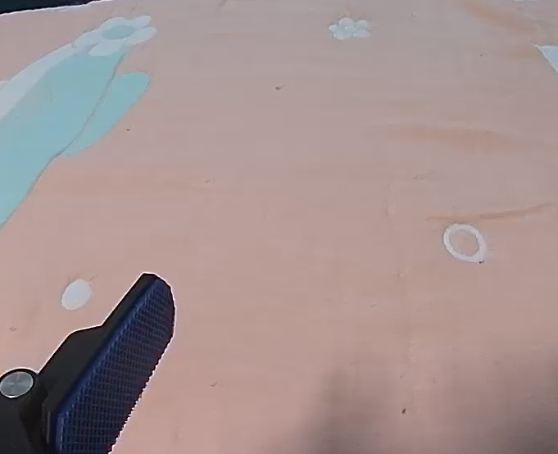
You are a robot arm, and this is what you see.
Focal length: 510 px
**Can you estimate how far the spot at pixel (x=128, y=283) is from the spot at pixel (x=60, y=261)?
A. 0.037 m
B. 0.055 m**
B

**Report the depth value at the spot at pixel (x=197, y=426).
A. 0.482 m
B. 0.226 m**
B

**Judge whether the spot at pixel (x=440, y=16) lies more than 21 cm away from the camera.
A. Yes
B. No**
A

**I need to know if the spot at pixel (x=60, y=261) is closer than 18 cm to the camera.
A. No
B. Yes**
A

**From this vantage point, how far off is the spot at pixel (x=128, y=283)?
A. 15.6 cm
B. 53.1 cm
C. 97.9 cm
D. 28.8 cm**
D

